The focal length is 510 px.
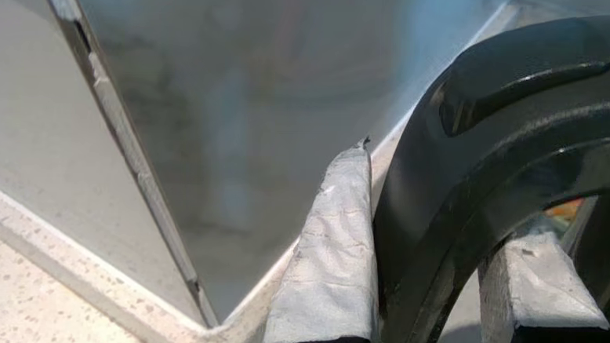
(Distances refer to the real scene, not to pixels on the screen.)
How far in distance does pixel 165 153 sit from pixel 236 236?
7.4 centimetres

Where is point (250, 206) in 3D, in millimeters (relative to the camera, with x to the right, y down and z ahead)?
(-24, 17, 245)

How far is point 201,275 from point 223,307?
0.039 meters

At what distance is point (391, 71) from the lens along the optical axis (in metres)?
0.330

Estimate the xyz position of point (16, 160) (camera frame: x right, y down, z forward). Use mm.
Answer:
(-139, -5, 270)

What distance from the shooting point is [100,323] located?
0.324 metres

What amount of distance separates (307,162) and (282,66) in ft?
0.218

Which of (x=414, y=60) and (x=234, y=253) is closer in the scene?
(x=234, y=253)

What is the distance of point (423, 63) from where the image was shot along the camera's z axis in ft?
1.229

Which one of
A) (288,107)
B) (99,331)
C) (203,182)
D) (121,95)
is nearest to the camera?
(121,95)

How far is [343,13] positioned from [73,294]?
0.241 metres

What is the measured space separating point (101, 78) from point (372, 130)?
0.210 meters

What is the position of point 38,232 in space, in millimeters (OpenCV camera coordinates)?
(-155, 37, 323)

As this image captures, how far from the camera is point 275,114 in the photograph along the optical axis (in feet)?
0.769

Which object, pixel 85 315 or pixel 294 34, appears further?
pixel 85 315

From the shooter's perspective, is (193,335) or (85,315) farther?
(85,315)

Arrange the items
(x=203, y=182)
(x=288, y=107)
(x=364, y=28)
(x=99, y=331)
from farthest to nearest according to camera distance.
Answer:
(x=99, y=331)
(x=364, y=28)
(x=288, y=107)
(x=203, y=182)

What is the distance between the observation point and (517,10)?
1.543 ft

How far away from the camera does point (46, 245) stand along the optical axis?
31.7 cm

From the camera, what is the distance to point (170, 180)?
0.191 meters

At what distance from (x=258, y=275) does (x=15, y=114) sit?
13.4cm

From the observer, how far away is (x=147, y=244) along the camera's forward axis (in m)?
0.227

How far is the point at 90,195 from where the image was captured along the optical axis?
0.754 ft
